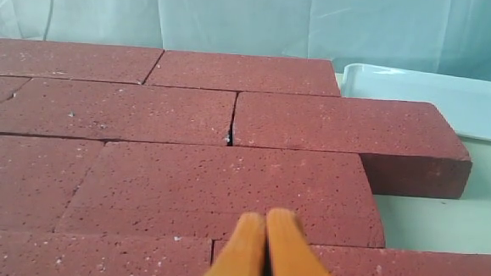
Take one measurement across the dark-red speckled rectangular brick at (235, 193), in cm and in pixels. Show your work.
Actual span: about 23.4 cm
Endpoints: (81, 186), (373, 200)
Span in pixels = sqrt((373 - 81)^2 + (200 - 186)^2) = 292 px
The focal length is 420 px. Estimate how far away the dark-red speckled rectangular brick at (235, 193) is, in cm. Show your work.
Depth = focal length * actual span / span in pixels = 420 * 23.4 / 292 = 33.7 cm
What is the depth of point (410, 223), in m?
0.396
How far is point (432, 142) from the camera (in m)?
0.426
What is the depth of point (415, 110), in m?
0.483
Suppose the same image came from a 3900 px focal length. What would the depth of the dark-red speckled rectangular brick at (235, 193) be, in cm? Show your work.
Depth = focal length * actual span / span in pixels = 3900 * 23.4 / 292 = 312.5 cm
